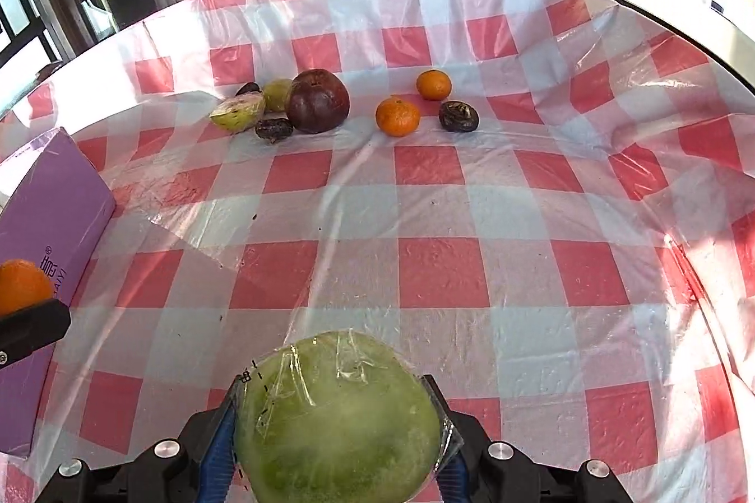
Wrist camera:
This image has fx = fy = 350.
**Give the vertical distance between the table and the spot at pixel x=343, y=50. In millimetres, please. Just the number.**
44

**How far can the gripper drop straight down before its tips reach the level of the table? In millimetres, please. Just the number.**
57

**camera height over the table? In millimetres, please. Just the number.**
185

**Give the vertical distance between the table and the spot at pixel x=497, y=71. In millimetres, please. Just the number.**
25

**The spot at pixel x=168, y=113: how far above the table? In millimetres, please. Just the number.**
22

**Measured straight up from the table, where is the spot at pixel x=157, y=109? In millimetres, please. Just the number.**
31

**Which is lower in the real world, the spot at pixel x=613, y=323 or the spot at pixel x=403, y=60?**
spot at pixel x=613, y=323

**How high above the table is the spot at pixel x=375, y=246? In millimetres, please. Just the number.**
0

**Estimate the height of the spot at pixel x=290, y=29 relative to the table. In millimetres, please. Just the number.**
84

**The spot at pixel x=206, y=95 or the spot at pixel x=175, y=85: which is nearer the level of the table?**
spot at pixel x=206, y=95

